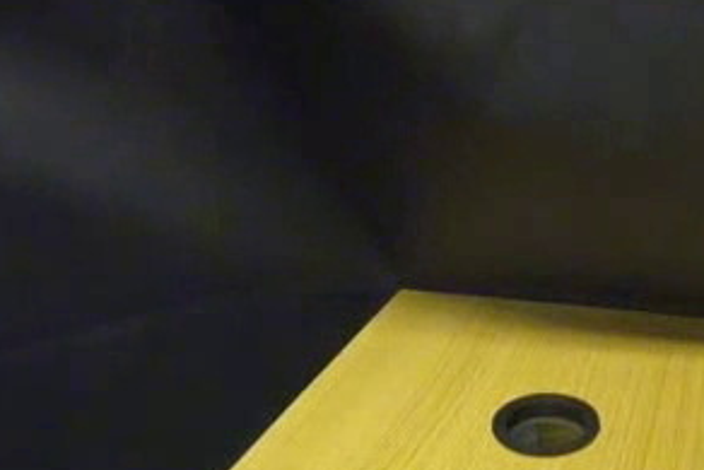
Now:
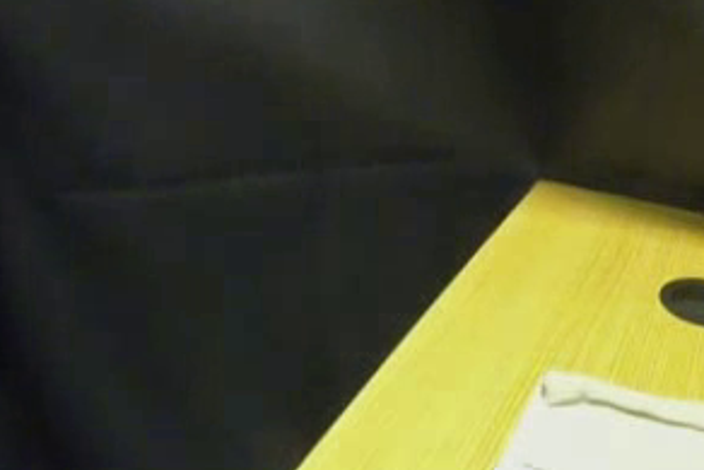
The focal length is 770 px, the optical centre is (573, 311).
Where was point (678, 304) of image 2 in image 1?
[512, 430]
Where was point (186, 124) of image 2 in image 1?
[21, 277]
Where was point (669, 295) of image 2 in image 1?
[503, 420]
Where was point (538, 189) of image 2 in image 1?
[393, 303]
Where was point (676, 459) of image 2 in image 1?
out of view
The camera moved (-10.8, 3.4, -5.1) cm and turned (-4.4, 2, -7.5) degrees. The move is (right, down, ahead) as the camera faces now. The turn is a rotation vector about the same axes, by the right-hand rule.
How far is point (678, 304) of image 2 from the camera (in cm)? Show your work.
Match in image 1: (512, 430)
Lens distortion: too large to triangulate
Depth by eye ≈ 43.5 cm
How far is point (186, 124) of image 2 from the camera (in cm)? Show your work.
Match in image 1: (21, 277)
Lens distortion: too large to triangulate
Depth by eye ≈ 42.8 cm
